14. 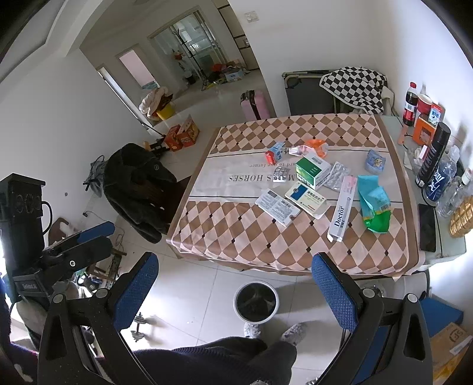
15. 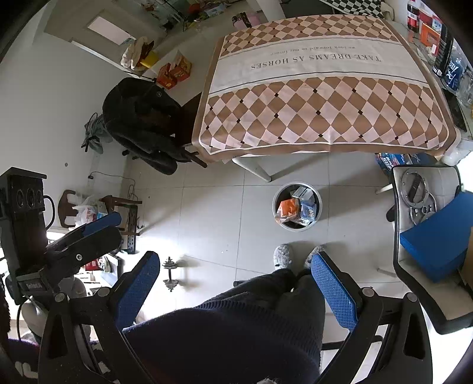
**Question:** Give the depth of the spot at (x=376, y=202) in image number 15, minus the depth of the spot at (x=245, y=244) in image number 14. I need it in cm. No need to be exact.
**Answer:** 30 centimeters.

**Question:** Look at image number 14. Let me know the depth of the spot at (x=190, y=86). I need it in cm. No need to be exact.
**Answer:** 408 centimeters.

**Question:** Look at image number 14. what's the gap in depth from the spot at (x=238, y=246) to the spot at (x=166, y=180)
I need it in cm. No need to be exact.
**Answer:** 75 centimeters.

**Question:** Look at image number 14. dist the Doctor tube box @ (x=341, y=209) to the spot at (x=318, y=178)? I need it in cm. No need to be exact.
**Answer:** 13 centimeters.

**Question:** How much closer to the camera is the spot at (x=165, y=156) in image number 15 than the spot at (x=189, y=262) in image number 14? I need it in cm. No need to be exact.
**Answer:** 36 centimeters.

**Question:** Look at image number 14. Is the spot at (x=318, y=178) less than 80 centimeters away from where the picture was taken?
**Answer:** Yes.

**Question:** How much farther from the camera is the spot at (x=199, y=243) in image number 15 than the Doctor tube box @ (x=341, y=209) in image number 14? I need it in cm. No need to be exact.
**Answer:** 92 centimeters.

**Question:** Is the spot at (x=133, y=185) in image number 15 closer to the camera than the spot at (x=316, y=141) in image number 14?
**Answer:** No.

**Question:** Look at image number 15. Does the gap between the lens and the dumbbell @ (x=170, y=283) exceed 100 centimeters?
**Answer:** Yes.

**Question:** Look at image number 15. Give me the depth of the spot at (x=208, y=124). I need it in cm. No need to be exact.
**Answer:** 57 centimeters.

